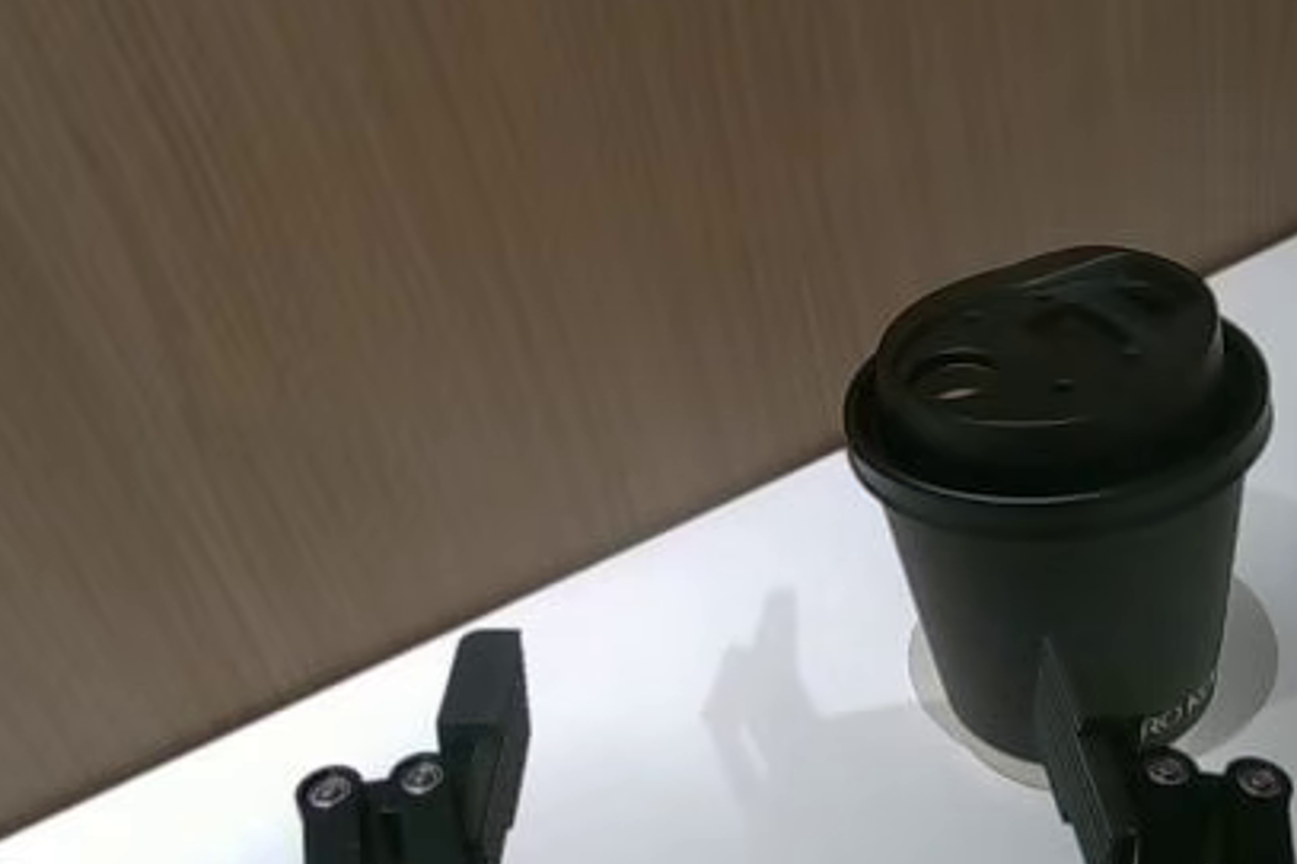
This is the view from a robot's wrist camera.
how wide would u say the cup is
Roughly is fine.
0.08 m
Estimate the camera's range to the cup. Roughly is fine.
0.23 m
